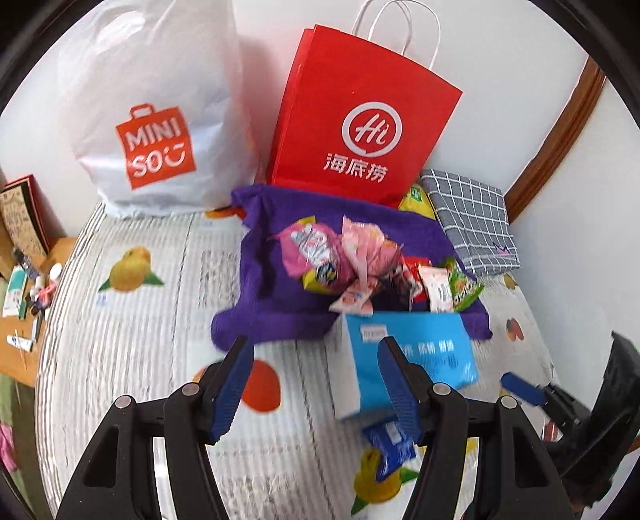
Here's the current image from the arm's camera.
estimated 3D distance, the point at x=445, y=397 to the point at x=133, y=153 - 34cm.
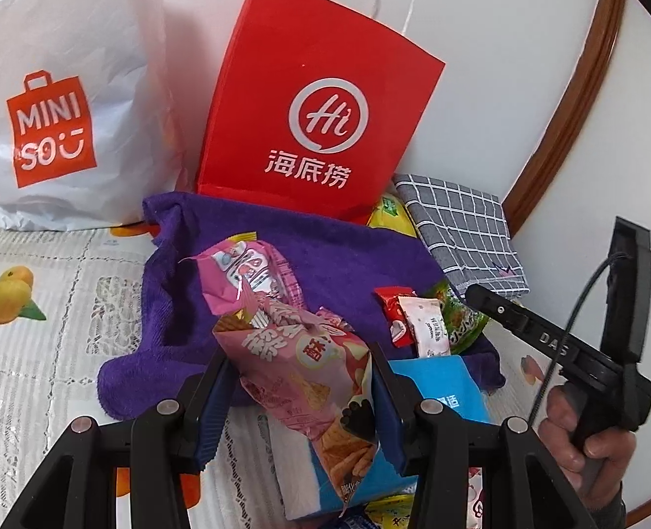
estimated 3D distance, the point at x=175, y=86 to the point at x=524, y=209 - 76cm.
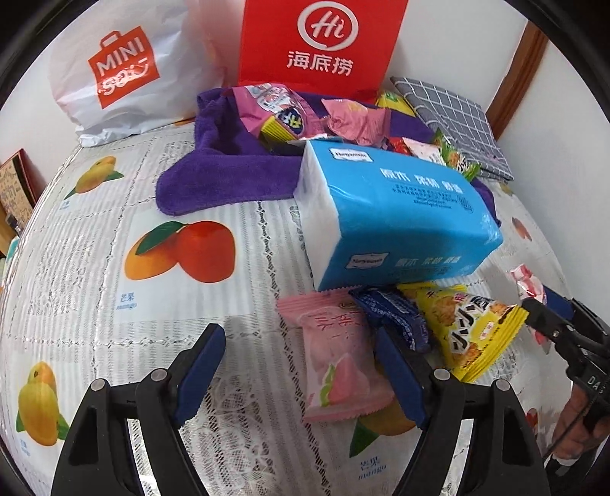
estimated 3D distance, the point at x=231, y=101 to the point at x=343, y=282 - 28cm.
